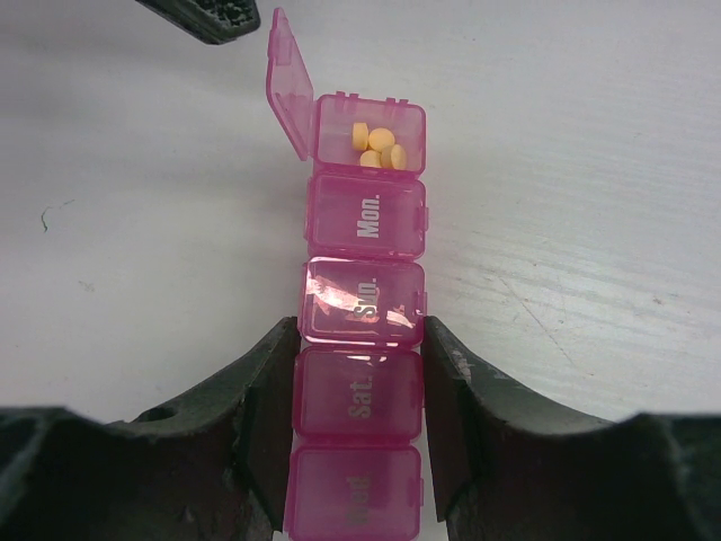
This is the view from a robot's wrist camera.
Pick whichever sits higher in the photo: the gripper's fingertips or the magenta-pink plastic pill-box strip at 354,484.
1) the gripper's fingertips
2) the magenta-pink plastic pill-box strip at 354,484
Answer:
1
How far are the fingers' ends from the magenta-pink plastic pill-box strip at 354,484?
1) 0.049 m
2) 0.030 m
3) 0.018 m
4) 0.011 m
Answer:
1
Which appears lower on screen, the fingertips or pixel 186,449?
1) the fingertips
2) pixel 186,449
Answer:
2
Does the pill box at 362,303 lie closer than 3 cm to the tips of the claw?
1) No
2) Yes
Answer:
2
